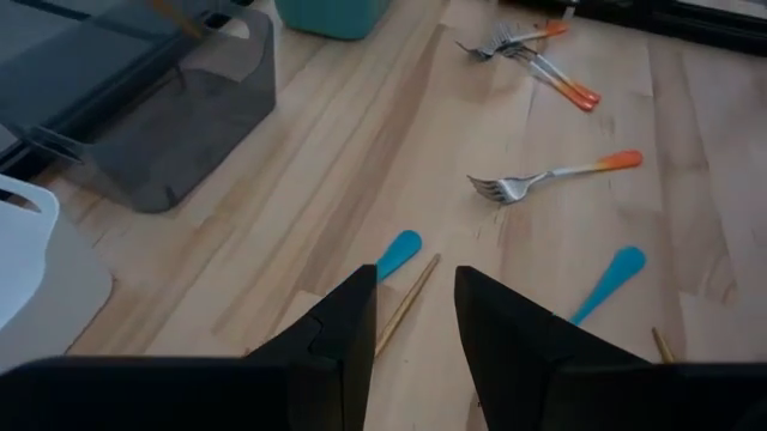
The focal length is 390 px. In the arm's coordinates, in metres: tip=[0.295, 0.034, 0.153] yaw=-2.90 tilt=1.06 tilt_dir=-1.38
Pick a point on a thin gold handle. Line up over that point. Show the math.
Thin gold handle: pixel (408, 303)
Where the gripper would land: (382, 425)
Error right in the picture: about 0.017 m
Error up in the picture: about 0.078 m
Picture right, in the arm's axes = (cos(yaw), sin(yaw)) = (cos(-2.90), sin(-2.90)) = (-0.971, -0.239)
Picture up, in the arm's axes = (-sin(yaw), cos(yaw)) = (0.239, -0.971)
Move = error right * picture right + error up * picture up = 0.017 * (-0.971, -0.239) + 0.078 * (0.239, -0.971) = (0.002, -0.080) m
Goal = tip + move = (0.295, 0.034) + (0.002, -0.080) = (0.297, -0.046) m
Distance to move = sqrt(0.002^2 + (-0.080)^2) = 0.080 m
Lined up before moving (within 0.02 m)? 0.080 >= 0.02, so no
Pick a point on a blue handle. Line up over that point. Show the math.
Blue handle: pixel (398, 253)
Where the gripper would land: (382, 425)
Error right in the picture: about 0.011 m
Error up in the picture: about 0.120 m
Picture right, in the arm's axes = (cos(yaw), sin(yaw)) = (cos(-2.90), sin(-2.90)) = (-0.971, -0.239)
Picture up, in the arm's axes = (-sin(yaw), cos(yaw)) = (0.239, -0.971)
Move = error right * picture right + error up * picture up = 0.011 * (-0.971, -0.239) + 0.120 * (0.239, -0.971) = (0.018, -0.119) m
Goal = tip + move = (0.295, 0.034) + (0.018, -0.119) = (0.313, -0.085) m
Distance to move = sqrt(0.018^2 + (-0.119)^2) = 0.120 m
Lined up before moving (within 0.02 m)? 0.120 >= 0.02, so no
